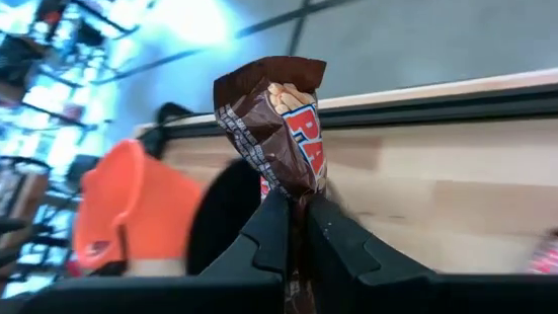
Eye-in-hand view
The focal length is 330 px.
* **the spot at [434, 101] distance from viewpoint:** 30 cm
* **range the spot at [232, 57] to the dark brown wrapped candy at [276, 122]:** 235 cm
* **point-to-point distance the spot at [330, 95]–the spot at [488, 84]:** 130 cm
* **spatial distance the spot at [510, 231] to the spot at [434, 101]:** 12 cm
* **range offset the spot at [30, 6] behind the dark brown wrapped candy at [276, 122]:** 344 cm
